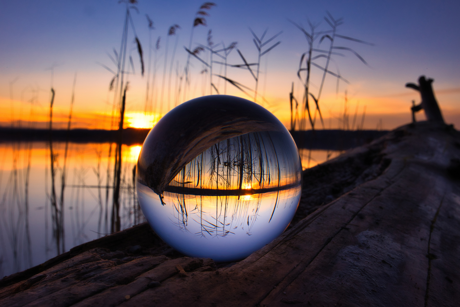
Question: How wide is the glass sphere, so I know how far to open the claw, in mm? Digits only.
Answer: 80

